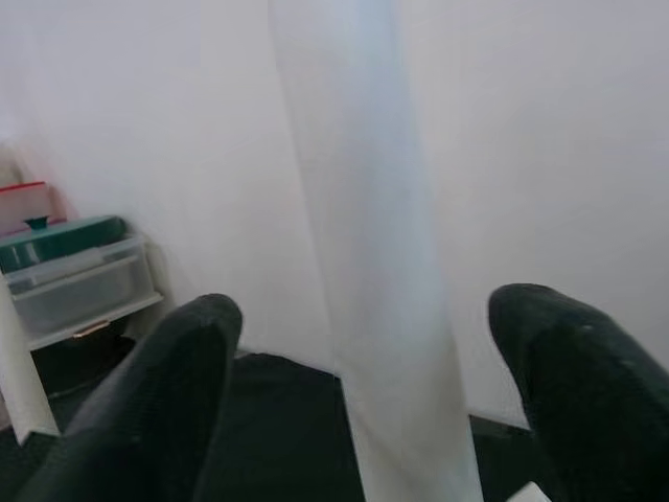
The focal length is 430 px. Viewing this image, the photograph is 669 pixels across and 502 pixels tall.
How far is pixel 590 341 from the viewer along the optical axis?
70 mm

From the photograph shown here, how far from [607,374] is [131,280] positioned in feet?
3.41

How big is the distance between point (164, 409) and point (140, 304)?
99.6cm

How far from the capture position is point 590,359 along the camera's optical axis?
0.07 m

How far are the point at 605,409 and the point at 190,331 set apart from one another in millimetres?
68

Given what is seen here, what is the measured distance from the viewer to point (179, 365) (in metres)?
0.07

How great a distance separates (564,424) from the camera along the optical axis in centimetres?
7.3

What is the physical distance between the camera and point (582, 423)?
6.9cm

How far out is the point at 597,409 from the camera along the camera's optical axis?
0.216 ft

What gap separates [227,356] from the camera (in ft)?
0.30

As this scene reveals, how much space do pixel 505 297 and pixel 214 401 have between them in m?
0.06

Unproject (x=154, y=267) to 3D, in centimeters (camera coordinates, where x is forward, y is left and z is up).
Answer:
(102.9, 44.8, -4.3)

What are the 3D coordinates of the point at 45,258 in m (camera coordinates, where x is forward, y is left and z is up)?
(0.935, 0.647, -0.021)

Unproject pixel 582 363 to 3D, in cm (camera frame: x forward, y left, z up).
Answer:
(6.9, -3.9, -1.8)

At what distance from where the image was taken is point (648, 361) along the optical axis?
2.54 inches

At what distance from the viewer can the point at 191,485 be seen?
0.07 meters
